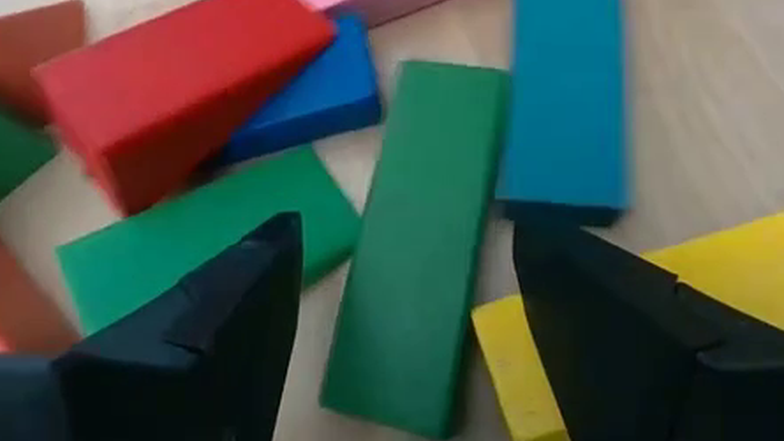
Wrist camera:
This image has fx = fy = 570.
[request] Would a block dropped immediately to the image-left of the yellow bar at pixel (779, 281) crowd the space between the yellow bar at pixel (779, 281) and the green bar at pixel (418, 244)?
[reply] yes
[request] Knock the yellow bar at pixel (779, 281) into the green bar at pixel (418, 244): which way does the green bar at pixel (418, 244) go on camera, right or left?
[reply] left
